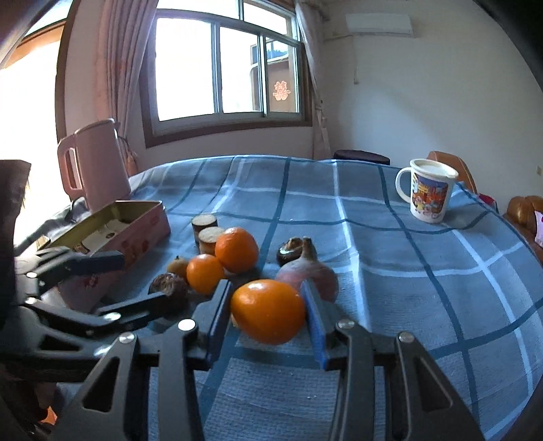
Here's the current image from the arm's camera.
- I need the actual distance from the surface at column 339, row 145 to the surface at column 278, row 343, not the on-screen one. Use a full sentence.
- A string stretched from the surface at column 339, row 145 to the surface at column 278, row 343 would measure 2.74 meters.
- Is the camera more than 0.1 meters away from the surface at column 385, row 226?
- Yes
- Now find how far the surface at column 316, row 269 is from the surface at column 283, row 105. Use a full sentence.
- The distance separating the surface at column 283, row 105 and the surface at column 316, row 269 is roughly 2.40 meters.
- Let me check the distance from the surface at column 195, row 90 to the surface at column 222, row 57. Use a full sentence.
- Measured point to point, the surface at column 195, row 90 and the surface at column 222, row 57 are 0.41 meters apart.
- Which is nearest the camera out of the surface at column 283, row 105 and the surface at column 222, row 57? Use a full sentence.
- Depth-wise, of the surface at column 283, row 105 and the surface at column 222, row 57, the nearer is the surface at column 222, row 57.
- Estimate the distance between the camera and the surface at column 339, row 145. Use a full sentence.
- The surface at column 339, row 145 appears at a camera distance of 2.39 meters.
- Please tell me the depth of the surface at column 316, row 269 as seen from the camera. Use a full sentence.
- The range from the camera to the surface at column 316, row 269 is 0.15 meters.
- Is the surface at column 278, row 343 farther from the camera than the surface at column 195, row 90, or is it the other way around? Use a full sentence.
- Between the surface at column 278, row 343 and the surface at column 195, row 90, the one lying at greater depth is the surface at column 195, row 90.
